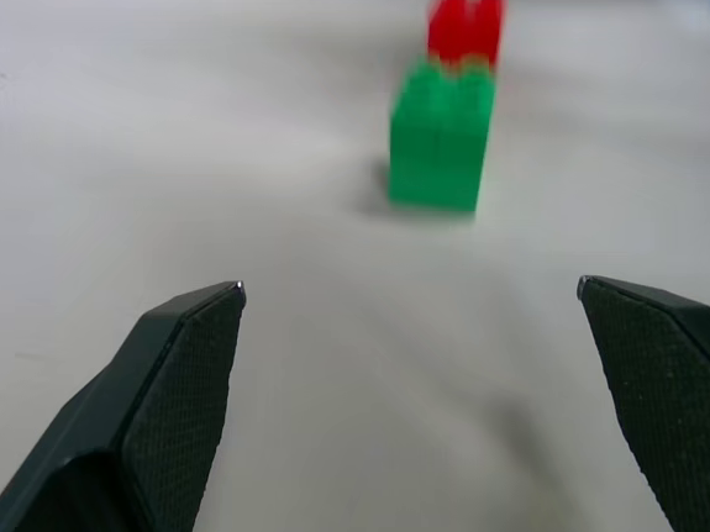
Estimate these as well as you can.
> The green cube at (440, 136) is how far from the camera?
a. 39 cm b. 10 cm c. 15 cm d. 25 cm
c.
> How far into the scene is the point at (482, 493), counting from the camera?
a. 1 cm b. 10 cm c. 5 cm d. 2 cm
b.
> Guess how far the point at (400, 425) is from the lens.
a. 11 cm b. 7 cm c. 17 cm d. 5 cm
a.
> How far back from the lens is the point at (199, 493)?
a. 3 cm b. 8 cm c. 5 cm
b.
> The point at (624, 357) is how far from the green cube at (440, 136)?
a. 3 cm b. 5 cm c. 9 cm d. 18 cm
c.
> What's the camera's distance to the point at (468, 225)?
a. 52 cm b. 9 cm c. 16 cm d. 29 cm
c.
